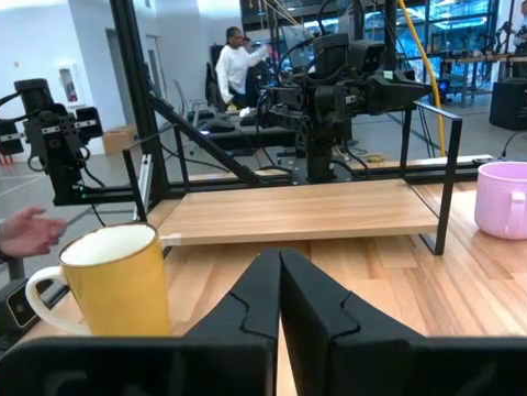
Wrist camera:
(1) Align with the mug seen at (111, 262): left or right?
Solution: Left
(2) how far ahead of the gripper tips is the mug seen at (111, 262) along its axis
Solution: Roughly 7.0 inches
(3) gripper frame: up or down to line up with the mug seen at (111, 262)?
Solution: Down
